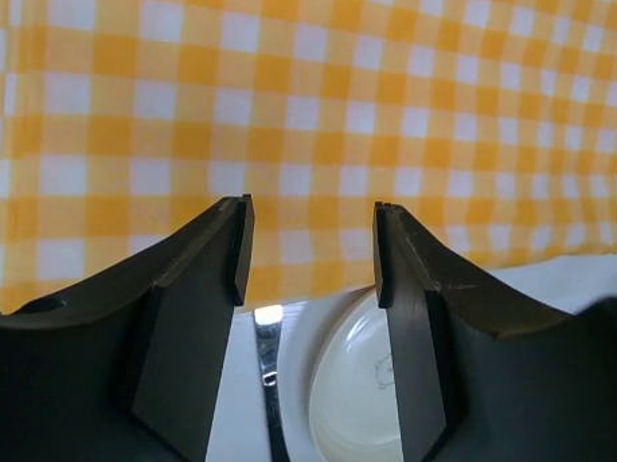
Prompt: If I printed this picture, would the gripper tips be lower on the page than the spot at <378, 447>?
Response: No.

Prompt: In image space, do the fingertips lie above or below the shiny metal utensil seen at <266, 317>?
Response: In the picture, the fingertips are above the shiny metal utensil seen at <266, 317>.

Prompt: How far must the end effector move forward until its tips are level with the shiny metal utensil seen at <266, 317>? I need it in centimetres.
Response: That'd be 8.0 cm.

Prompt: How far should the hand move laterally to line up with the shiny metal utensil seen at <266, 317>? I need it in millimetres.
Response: Close to 44 mm left.

